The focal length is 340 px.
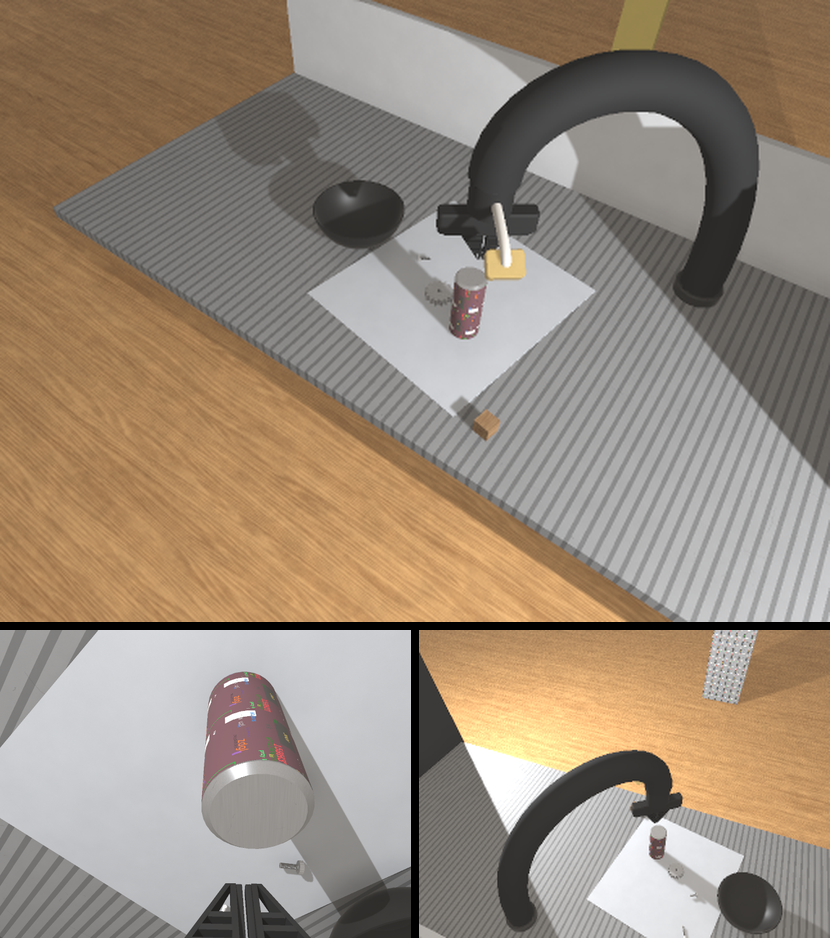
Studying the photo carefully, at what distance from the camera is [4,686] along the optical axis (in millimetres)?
268

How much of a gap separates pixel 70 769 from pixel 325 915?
0.341 m

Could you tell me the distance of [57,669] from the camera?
259 mm

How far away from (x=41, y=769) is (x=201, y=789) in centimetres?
14.5

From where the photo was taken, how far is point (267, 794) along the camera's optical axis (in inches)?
5.98

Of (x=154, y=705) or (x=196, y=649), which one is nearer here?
(x=196, y=649)

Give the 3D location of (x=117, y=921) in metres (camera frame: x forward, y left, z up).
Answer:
(0.444, 0.114, -0.178)

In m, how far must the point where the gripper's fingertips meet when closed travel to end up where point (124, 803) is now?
0.230

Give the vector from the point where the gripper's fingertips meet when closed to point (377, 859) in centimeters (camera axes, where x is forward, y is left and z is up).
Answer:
(24.2, -16.8, -4.4)

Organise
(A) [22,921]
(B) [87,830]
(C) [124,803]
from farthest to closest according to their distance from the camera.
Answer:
1. (A) [22,921]
2. (B) [87,830]
3. (C) [124,803]

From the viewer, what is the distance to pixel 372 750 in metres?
0.288

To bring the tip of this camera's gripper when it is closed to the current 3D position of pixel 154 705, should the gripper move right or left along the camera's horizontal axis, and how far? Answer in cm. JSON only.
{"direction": "left", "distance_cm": 5.4}

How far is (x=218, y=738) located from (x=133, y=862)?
0.241m

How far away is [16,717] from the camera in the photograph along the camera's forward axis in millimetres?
283

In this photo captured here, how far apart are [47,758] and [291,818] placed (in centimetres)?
23.3

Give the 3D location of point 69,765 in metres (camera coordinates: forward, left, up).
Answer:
(0.307, 0.122, 0.017)

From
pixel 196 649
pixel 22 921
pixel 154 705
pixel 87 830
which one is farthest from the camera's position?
pixel 22 921

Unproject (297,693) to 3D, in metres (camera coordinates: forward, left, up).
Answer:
(0.263, -0.071, 0.069)

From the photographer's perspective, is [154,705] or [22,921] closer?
[154,705]

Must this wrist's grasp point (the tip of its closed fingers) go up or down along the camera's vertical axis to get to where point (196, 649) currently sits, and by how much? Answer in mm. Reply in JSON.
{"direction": "up", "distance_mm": 133}

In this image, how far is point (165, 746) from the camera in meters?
0.292

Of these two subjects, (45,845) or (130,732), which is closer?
(130,732)

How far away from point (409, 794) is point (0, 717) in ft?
1.188

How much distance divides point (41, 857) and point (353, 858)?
0.338 metres

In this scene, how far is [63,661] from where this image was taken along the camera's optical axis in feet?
0.839

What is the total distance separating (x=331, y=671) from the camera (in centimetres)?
25.2

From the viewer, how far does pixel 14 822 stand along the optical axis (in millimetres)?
349
